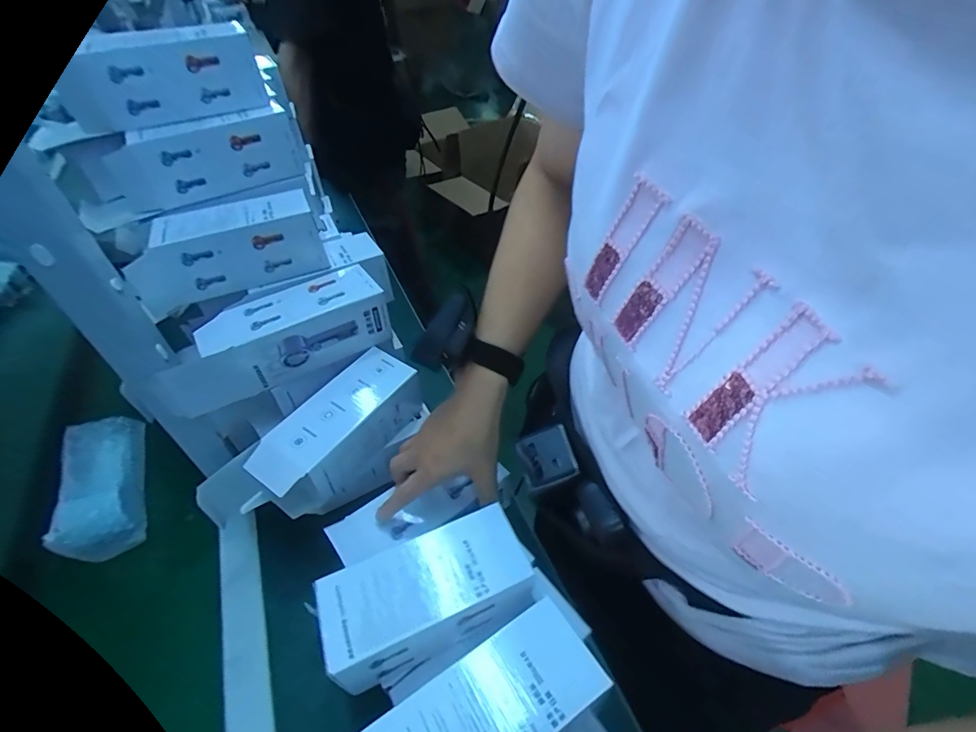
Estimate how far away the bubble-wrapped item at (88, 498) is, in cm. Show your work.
Opposite edges: (94, 421), (94, 562)
True size ≈ 17.0 cm
Size in pixels = 562 − 421 = 141 px
Focal length ≈ 460 px
Depth = focal length × true size ÷ size in pixels = 460 × 17.0 ÷ 141 = 55.5 cm
